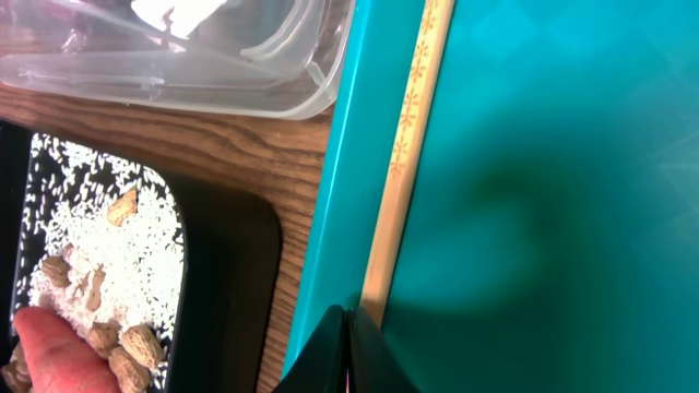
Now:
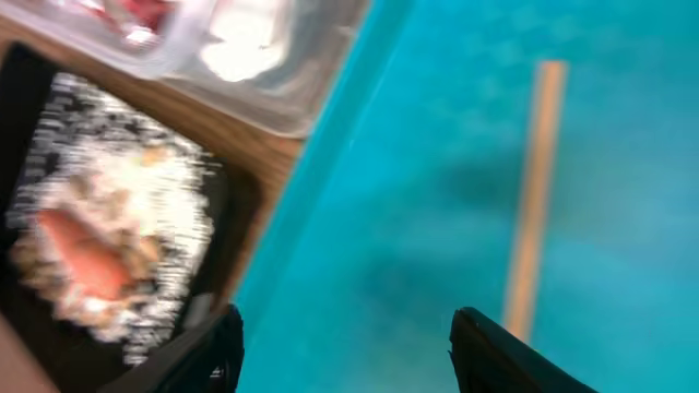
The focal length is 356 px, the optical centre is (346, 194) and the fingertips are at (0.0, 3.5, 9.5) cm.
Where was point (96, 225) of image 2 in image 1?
[78, 320]
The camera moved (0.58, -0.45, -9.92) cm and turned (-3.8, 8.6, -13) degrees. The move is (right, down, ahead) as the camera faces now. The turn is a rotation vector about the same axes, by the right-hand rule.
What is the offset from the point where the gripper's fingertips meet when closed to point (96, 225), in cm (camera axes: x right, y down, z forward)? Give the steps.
In image 1: (78, 320)
Lens distortion: small
With the camera's turn undone = (78, 320) rotated by (3.8, -8.6, 13) degrees = (-34, 233)
Parallax in x = -34 - 96 = -130 px
Pixels from centre = -34 - 346 = -380 px
Depth = (focal length * move right - pixels from centre * move ahead) / parallax = (356 * 0.58 - (-380) * (-9.92)) / (-130) = (206.48 - 3769.6) / (-130) = -3563.12 / (-130) = 27.4 cm
Right of the camera: about -19.5 cm
Down from the camera: about 2.4 cm
From the fingertips = (right, down, depth) - fingertips = (-19.5, 2.4, 27.4) - (0.0, 3.5, 9.5) = (-19.5, -1.1, 17.9) cm
Is that point where the fingertips would close? no
